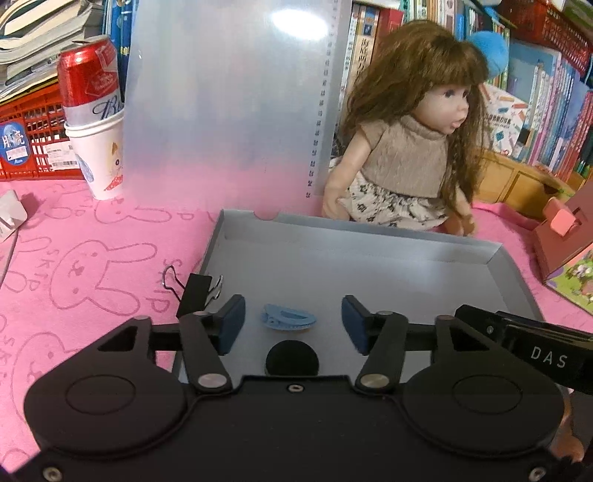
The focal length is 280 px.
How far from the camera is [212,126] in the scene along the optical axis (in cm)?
25.4

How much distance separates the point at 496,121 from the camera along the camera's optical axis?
11.98 inches

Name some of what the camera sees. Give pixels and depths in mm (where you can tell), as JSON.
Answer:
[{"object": "doll", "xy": [408, 148], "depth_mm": 258}, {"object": "black binder clip", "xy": [195, 293], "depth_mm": 161}, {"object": "blue hair clip", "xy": [287, 317], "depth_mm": 188}, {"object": "translucent clipboard", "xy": [230, 104], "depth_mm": 245}, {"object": "grey cardboard tray", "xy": [371, 260], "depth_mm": 245}, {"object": "red basket", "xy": [33, 139]}]

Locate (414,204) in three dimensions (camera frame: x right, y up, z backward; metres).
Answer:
(0.136, 0.033, -0.297)

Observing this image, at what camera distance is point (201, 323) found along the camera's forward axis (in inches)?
3.57

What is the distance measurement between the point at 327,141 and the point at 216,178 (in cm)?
12.0

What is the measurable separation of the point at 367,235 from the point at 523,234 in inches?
13.13

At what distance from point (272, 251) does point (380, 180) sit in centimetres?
14.4

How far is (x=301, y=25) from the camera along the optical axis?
21.2cm

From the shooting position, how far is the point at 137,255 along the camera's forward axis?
8.62 inches

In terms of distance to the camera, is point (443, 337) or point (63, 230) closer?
point (443, 337)

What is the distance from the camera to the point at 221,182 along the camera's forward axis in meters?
0.278

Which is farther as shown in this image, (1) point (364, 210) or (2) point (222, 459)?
(1) point (364, 210)

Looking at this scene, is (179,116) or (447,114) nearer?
(447,114)

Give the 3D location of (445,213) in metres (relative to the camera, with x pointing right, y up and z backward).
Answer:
(0.172, 0.024, -0.283)

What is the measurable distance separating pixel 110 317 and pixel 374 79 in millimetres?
301

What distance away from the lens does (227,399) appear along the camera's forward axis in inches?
2.10

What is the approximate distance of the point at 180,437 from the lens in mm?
40
